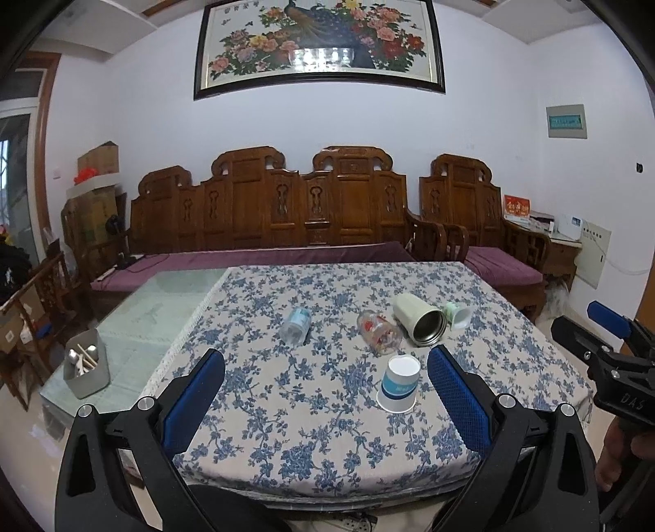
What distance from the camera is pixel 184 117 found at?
136.6 centimetres

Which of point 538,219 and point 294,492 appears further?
point 538,219

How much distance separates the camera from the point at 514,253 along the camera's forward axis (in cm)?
140.5

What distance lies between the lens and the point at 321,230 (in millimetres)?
1598

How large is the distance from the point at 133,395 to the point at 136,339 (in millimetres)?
225

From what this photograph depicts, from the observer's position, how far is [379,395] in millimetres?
394

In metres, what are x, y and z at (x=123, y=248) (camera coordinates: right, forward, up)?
(-1.608, 1.498, 0.234)

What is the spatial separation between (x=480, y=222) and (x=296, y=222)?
4.364 ft

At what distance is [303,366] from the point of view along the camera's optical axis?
48.5cm

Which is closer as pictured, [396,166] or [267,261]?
[267,261]

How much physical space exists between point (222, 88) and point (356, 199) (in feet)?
4.221

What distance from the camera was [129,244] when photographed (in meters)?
1.597

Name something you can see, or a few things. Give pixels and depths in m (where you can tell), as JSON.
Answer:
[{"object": "clear plastic bottle", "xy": [296, 325]}, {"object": "peacock painting", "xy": [319, 45]}, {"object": "glass tumbler", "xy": [379, 332]}, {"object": "small pale green cup", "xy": [457, 316], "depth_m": 0.565}, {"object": "floral tablecloth", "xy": [287, 393], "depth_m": 0.415}, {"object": "cream steel-lined tumbler", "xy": [418, 319]}]

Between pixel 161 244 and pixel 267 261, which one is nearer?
pixel 267 261

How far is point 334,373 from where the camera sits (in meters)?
0.462

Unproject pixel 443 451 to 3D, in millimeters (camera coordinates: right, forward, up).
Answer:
(176, 285, -265)

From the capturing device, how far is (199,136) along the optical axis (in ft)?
4.715

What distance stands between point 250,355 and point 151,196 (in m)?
1.778
